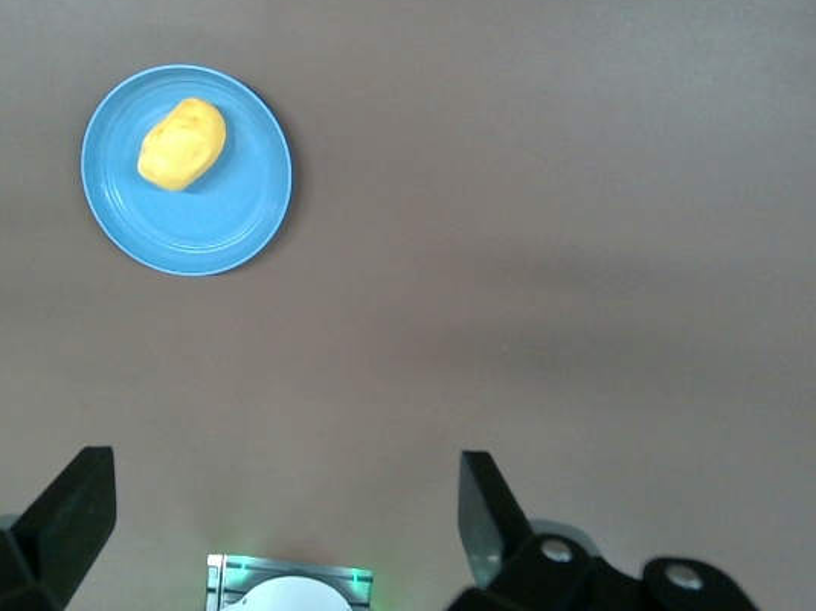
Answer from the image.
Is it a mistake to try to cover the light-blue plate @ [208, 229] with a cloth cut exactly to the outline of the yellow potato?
yes
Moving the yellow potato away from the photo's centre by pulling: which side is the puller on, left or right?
left
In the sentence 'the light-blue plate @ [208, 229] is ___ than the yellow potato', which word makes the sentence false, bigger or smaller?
smaller
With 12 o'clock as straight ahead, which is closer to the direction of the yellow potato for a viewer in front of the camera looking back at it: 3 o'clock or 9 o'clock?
3 o'clock
